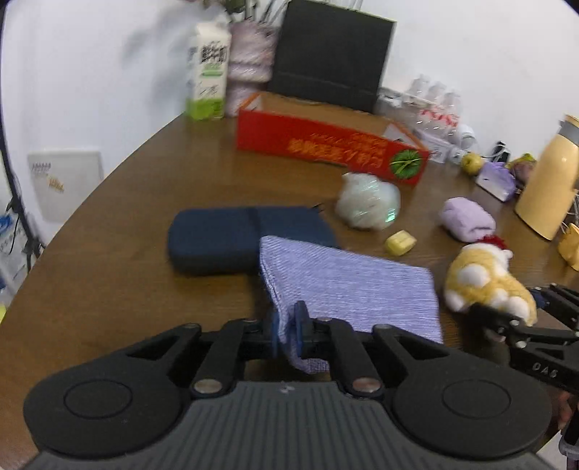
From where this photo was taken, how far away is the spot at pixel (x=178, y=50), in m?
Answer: Depth: 0.552 m.
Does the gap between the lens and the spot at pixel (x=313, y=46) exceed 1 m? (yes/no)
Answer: no
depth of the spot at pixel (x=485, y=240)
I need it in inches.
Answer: 10.9 in.
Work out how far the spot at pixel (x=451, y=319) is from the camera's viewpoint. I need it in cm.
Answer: That's 20.7 cm.
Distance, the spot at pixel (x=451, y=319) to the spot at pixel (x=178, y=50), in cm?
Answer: Estimated: 81.8 cm.
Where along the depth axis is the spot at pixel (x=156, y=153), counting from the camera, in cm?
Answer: That's 37.0 cm.
